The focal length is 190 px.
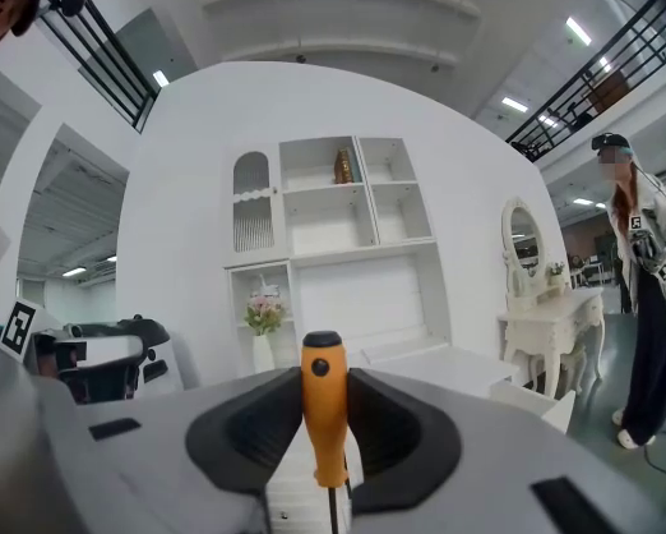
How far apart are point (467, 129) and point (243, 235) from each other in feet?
6.89

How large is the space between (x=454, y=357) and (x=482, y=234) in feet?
3.17

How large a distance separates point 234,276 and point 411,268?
3.146ft

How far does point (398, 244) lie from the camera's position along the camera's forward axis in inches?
33.84

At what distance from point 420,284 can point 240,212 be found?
1030mm

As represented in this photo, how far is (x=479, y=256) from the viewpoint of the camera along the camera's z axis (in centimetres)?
115.5

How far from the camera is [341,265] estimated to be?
1.06 m

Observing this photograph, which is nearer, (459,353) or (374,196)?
(459,353)

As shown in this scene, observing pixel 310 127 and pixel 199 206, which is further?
pixel 310 127

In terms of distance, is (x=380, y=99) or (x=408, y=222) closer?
(x=408, y=222)

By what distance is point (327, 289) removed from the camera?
3.392 ft

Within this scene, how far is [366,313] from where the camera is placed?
1035mm

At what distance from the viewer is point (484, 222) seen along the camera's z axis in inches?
47.44

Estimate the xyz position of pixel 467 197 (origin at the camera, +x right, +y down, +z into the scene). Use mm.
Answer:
(993, -513, 1224)

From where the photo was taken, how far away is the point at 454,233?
3.801ft

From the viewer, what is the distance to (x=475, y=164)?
51.23 inches

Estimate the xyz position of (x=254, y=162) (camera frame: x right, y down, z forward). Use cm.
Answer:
(-40.7, -55.0, 89.7)
